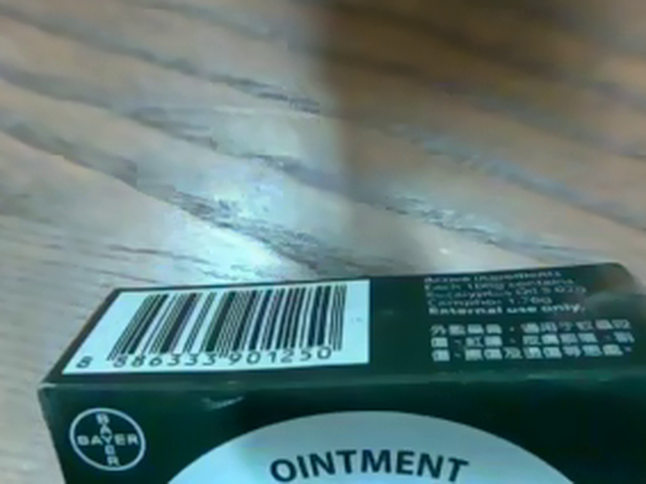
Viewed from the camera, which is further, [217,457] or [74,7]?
[74,7]

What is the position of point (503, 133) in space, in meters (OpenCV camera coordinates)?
(0.039, -0.024, 0.161)

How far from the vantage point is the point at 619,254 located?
0.169m

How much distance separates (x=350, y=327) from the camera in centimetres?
7.6

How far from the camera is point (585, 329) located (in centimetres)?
7.1

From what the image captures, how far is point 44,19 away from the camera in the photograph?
162 mm

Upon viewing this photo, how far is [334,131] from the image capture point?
6.48 inches

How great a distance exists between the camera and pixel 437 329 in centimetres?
7.4

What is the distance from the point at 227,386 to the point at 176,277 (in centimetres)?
11.8

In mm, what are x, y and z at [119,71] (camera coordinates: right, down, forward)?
(-44, -37, 164)

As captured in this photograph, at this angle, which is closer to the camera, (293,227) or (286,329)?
(286,329)

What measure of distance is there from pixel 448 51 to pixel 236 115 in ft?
0.157

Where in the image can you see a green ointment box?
(368, 480)

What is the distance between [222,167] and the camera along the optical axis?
170 millimetres

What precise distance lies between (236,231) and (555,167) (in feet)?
0.244

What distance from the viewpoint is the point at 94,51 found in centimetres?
16.3
